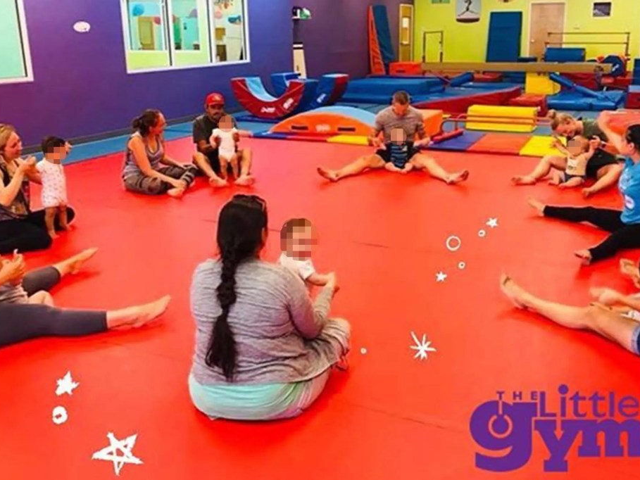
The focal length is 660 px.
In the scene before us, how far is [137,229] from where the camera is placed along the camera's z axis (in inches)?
225

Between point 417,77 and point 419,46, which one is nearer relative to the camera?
point 417,77

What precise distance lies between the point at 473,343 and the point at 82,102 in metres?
8.77

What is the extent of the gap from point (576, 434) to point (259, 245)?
5.07 ft

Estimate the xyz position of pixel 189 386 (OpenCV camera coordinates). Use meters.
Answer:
(-0.60, 0.67, 3.05)

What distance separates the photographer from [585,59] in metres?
20.1

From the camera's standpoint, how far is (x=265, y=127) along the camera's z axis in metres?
12.1

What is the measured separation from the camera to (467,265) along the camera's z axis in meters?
4.70

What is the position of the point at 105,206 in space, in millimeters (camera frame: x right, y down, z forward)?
(-2096, -328, 6488)

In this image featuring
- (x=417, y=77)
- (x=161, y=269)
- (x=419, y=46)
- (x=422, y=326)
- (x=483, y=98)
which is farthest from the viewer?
(x=419, y=46)

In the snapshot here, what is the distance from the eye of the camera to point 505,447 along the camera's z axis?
2725mm

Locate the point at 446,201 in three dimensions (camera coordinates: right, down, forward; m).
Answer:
(1.22, -0.37, 6.39)

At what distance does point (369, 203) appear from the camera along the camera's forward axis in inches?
252

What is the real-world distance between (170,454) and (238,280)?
770 mm

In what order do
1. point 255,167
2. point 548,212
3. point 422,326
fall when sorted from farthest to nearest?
point 255,167, point 548,212, point 422,326

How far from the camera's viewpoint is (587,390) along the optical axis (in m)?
3.10

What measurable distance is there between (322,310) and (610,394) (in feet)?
4.55

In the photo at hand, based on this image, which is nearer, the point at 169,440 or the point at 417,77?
the point at 169,440

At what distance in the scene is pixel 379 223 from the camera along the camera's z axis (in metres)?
5.73

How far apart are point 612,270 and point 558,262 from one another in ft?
1.17

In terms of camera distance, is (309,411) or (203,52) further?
(203,52)

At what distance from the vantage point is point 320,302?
11.0ft

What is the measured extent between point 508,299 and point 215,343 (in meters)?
2.14
